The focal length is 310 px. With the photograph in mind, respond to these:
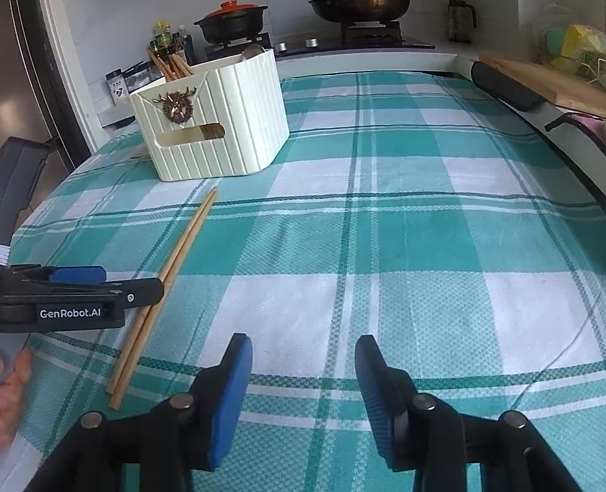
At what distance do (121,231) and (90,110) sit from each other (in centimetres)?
74.2

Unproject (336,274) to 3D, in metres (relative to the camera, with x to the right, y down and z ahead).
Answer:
(0.023, 0.020, 0.210)

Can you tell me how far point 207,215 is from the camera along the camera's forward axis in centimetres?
29.3

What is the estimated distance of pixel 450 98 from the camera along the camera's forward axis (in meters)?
0.472

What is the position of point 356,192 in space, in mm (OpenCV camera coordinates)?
(49, -50, 282)

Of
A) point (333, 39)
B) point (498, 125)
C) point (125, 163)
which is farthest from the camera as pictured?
point (333, 39)

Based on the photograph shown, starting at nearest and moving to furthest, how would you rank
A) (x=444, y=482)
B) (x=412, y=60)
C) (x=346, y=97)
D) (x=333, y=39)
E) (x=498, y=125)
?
1. (x=444, y=482)
2. (x=498, y=125)
3. (x=346, y=97)
4. (x=412, y=60)
5. (x=333, y=39)

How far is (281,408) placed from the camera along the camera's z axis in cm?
14.5

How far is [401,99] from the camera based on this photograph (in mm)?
478

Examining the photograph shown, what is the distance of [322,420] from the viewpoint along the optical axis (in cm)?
13.8

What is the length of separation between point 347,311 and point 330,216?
3.90 inches

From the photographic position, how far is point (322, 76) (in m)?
0.661

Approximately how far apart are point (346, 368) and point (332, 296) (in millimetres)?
52

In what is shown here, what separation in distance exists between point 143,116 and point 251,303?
0.265 metres

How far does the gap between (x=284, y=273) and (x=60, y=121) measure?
1000 millimetres

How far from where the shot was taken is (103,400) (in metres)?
0.154

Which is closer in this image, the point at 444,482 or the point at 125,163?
the point at 444,482

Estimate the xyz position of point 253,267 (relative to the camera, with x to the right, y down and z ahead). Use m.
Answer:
(-0.036, 0.016, 0.228)

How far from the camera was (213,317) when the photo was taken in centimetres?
19.9

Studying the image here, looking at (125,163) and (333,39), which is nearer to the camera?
(125,163)

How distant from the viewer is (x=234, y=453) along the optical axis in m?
0.128

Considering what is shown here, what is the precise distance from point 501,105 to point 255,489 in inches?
24.37
